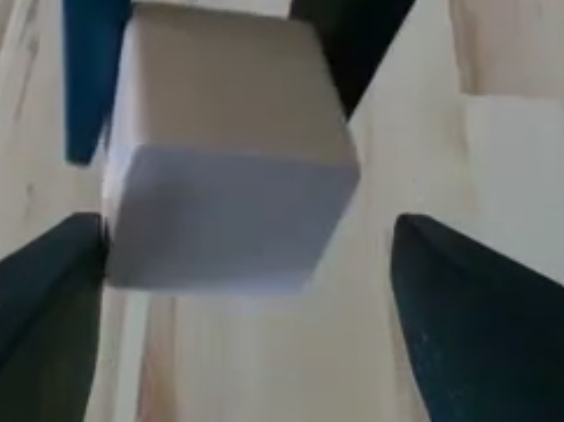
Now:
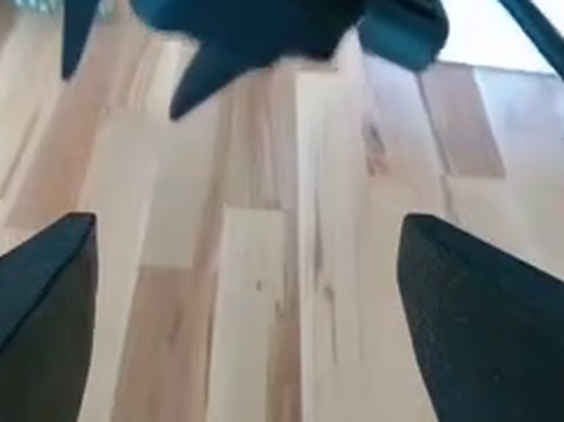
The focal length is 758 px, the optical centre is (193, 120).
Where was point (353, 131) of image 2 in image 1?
out of view
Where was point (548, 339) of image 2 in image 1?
on the gripper
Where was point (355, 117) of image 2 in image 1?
out of view
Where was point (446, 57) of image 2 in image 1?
out of view
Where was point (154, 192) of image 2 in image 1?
out of view
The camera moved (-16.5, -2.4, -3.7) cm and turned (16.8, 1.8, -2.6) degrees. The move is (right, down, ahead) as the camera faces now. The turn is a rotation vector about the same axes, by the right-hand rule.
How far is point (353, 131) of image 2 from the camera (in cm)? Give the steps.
Same point in image 1: out of view, so can't triangulate
Estimated depth ≈ 51.0 cm
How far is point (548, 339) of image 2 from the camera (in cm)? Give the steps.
Same point in image 1: it moves with the camera, so can't triangulate
Estimated depth ≈ 7.2 cm
